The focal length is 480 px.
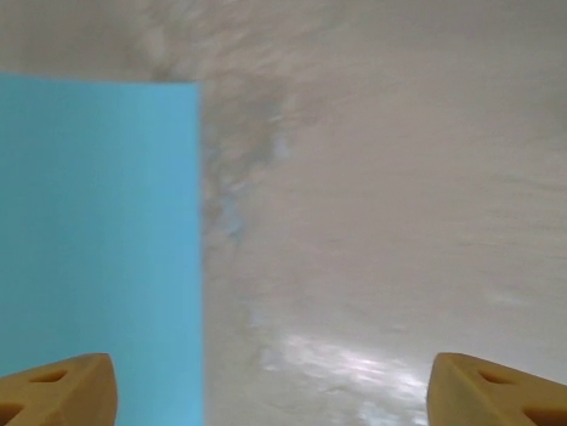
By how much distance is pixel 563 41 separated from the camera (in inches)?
5.60

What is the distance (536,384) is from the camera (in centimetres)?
7.9

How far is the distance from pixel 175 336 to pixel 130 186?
0.261 ft

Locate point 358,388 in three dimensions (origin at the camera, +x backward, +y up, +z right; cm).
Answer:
(-19.9, -7.2, 3.1)

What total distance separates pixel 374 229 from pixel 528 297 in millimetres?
56

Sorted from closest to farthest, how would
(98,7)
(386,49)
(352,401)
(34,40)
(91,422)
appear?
(91,422)
(386,49)
(352,401)
(98,7)
(34,40)

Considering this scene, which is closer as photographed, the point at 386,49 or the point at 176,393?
the point at 386,49

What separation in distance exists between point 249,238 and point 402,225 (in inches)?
2.76

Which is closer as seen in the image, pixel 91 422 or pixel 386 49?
pixel 91 422

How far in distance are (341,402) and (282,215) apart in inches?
3.27

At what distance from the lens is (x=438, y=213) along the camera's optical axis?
170mm

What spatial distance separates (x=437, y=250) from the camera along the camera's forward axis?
0.566 ft

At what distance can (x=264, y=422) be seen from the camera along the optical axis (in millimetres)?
229

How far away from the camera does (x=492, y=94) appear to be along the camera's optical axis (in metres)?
0.155

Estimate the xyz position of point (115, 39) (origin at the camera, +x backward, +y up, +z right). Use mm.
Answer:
(-238, 88, -85)

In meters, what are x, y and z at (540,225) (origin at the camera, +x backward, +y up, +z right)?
(-0.154, -0.004, 0.082)

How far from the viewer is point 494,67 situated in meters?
0.153

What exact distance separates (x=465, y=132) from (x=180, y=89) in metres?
0.129

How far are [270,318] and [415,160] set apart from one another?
9.6 centimetres

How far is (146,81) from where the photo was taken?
232 millimetres

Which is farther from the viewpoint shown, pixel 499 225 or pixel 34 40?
pixel 34 40

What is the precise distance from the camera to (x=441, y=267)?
173 mm

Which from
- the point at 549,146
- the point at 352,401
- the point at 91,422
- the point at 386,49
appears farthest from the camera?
the point at 352,401
